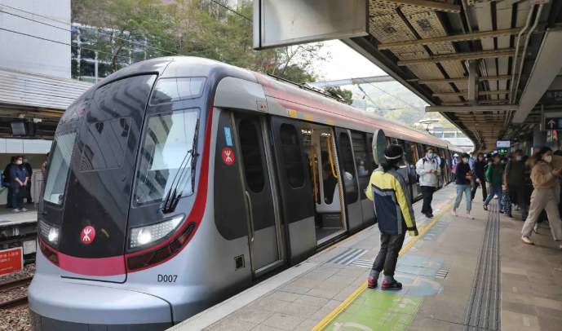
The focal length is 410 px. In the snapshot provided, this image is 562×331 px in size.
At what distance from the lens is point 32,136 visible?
42.0ft

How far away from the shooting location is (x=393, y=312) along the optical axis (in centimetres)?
397

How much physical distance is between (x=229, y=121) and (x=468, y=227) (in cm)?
669

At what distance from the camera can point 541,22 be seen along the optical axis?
16.0ft

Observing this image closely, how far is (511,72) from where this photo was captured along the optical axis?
318 inches

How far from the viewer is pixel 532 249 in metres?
6.95

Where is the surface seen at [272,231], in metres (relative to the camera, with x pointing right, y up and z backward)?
(-0.10, -0.81, -5.09)

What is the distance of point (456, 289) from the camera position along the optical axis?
4711 mm

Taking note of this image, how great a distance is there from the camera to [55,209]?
454 centimetres

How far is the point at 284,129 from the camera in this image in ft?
18.6

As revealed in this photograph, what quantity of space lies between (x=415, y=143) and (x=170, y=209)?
42.3 ft

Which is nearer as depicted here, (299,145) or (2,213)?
(299,145)

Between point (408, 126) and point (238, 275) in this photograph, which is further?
point (408, 126)

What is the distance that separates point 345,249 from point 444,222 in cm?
411

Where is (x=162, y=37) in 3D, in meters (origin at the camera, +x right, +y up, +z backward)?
(-6.65, 7.23, -23.20)

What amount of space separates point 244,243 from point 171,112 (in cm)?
160

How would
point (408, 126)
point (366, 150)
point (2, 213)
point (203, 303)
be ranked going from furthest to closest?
point (408, 126) > point (2, 213) > point (366, 150) > point (203, 303)

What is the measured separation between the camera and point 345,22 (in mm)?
4391

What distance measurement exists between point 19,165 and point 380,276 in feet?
40.9

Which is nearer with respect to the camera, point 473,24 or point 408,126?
point 473,24

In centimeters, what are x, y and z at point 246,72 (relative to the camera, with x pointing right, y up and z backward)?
(-44, 118, -525)

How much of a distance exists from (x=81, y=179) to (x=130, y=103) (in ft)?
3.15

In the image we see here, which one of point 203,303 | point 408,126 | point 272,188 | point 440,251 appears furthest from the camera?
point 408,126
